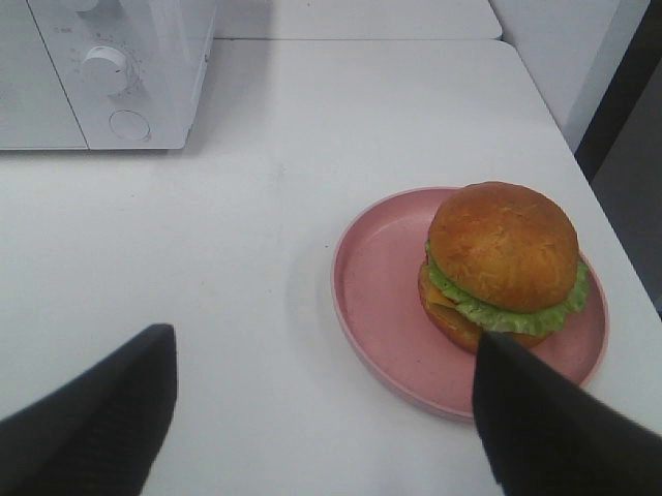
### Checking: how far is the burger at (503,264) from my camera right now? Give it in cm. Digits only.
33

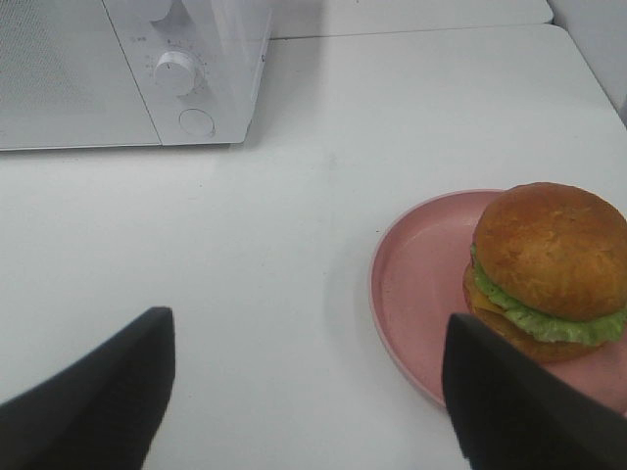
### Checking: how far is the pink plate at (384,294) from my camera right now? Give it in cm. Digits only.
39

